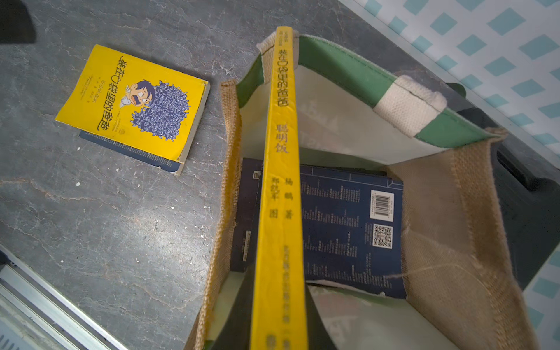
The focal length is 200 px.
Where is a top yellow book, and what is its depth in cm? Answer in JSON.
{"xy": [135, 102], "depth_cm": 33.2}
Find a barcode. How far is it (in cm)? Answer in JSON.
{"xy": [382, 208], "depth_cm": 25.2}
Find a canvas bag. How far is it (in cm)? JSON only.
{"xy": [374, 122], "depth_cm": 18.7}
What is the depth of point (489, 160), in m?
0.16
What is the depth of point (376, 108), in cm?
16.6
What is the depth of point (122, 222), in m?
0.34
